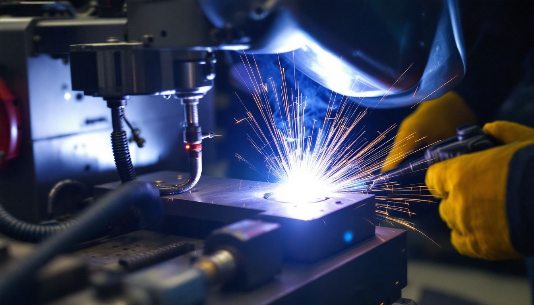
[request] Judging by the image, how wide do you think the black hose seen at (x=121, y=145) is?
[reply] ~2.0 centimetres.
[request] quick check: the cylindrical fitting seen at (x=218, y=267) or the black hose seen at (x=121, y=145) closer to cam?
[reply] The cylindrical fitting.
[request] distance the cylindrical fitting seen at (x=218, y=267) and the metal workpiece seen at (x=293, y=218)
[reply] ~12.5 centimetres.
